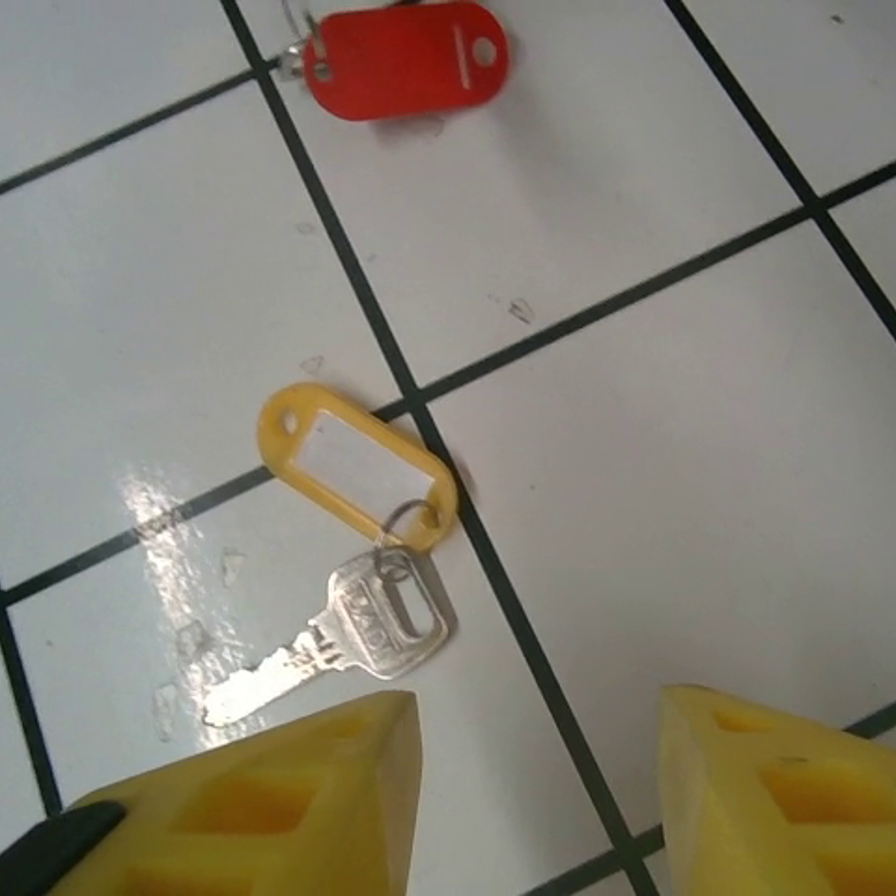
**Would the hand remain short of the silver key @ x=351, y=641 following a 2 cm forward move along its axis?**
yes

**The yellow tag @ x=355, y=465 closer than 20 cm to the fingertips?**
yes

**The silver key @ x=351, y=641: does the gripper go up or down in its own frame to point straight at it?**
It's down.

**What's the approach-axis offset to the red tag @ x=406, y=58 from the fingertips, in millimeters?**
That'd be 128 mm.

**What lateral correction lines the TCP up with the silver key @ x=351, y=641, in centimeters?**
3.7 cm left, more or less.

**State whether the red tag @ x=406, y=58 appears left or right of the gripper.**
Left!

